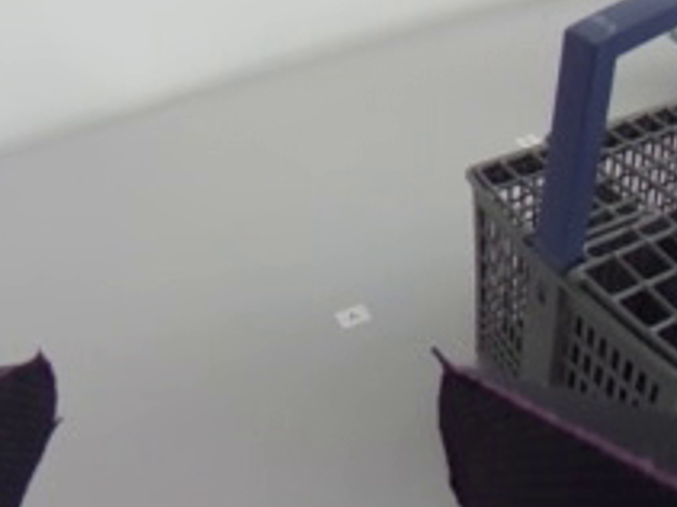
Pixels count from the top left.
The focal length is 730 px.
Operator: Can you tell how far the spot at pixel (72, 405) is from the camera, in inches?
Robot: Approx. 15.4 in
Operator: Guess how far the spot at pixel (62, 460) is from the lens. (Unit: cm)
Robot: Approx. 36.1 cm
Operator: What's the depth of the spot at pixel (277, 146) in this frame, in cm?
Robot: Approx. 60.9 cm
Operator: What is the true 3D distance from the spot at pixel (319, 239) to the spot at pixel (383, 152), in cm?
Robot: Approx. 11.9 cm
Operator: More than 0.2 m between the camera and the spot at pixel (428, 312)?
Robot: Yes
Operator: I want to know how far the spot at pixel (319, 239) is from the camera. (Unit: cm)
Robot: Approx. 49.8 cm
